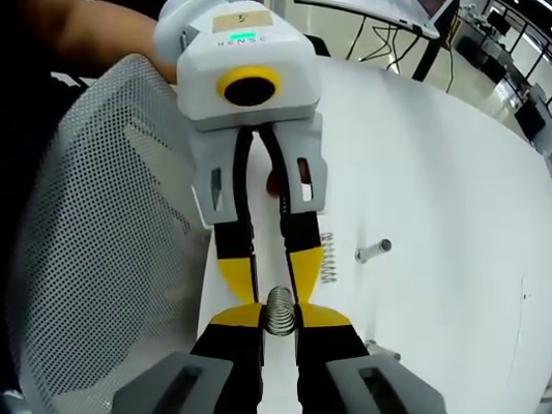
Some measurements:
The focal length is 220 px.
[request] What's the camera depth reading for pixel <105, 284>?
A: 14.0 centimetres
B: 29.1 centimetres
C: 60.6 centimetres
D: 126.1 centimetres
[reply] A
[request] What's the camera depth reading for pixel <423, 122>?
A: 31.0 centimetres
B: 59.2 centimetres
[reply] A
[request] What's the camera depth reading for pixel <135, 180>?
A: 64.9 centimetres
B: 33.6 centimetres
C: 9.0 centimetres
D: 17.4 centimetres
[reply] D
[request] What's the camera depth reading for pixel <424, 65>?
A: 21.4 centimetres
B: 11.0 centimetres
C: 41.6 centimetres
D: 5.7 centimetres
[reply] C
[request] What's the camera depth reading for pixel <339, 109>?
A: 30.9 centimetres
B: 18.8 centimetres
C: 50.6 centimetres
D: 83.0 centimetres
[reply] A
